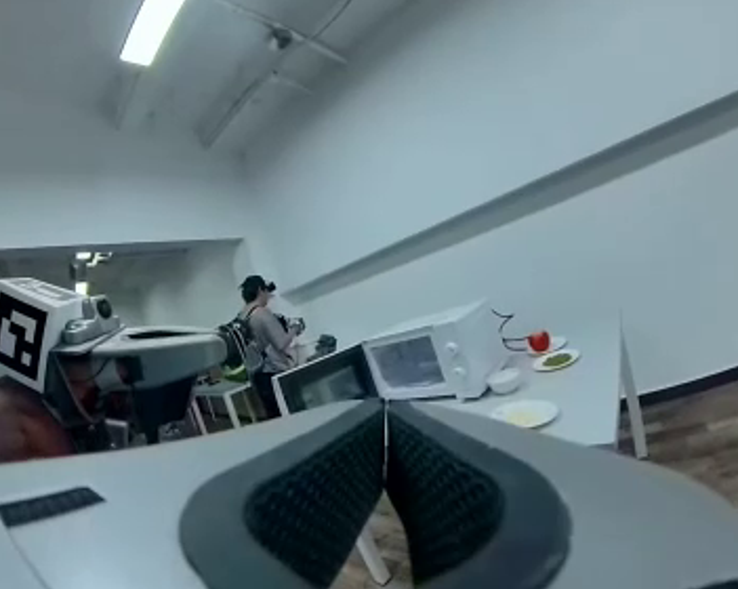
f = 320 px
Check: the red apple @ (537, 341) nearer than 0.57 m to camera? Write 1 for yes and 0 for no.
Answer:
0
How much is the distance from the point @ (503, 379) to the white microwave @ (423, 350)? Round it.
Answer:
~0.29 m.
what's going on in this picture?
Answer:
a gripper is pointed toward a white table with a microwave, some dishes and a red fruit or vegetable on it, while a person in a dark cap stands in the background of a plain white room.
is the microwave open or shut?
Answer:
the microwave door is swung open.
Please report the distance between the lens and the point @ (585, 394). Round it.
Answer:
~0.66 m.
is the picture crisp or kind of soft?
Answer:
it's fairly soft and a bit blurry, especially in the background.
